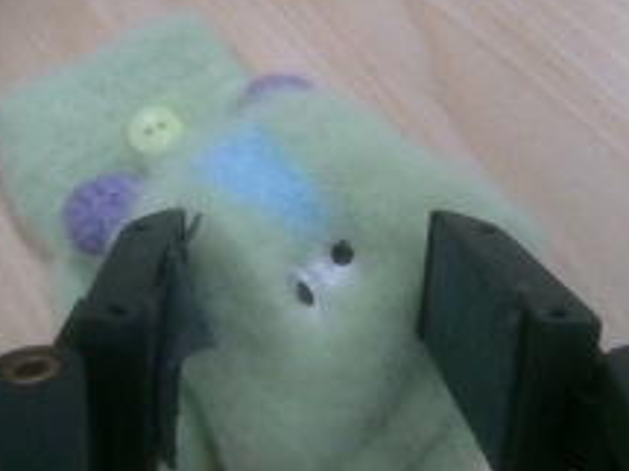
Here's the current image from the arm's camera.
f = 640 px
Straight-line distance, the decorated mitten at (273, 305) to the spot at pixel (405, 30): 0.102 metres.
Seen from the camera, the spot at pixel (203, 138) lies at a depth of 0.100 metres.
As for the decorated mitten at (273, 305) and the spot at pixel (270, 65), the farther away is the spot at pixel (270, 65).
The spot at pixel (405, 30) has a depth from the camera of 0.163 metres.
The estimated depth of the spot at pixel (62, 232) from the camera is 0.120 metres.
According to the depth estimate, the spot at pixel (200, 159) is 0.095 metres from the camera.
